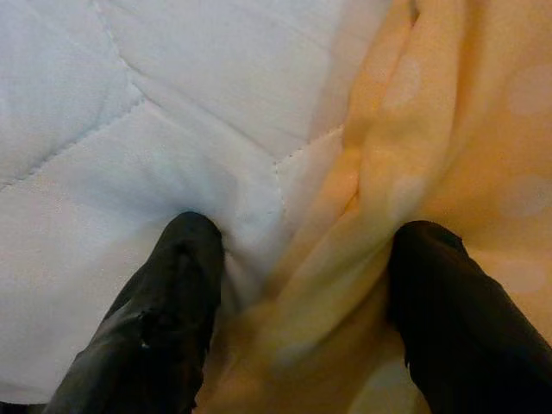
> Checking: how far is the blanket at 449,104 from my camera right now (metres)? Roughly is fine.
Roughly 0.08 metres
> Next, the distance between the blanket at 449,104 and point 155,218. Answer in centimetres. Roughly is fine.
Roughly 8 centimetres
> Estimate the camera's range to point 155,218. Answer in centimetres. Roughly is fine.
Roughly 9 centimetres
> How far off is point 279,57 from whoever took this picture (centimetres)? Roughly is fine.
Roughly 8 centimetres
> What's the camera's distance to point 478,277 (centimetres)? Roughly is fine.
Roughly 7 centimetres
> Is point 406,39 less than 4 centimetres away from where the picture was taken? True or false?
False
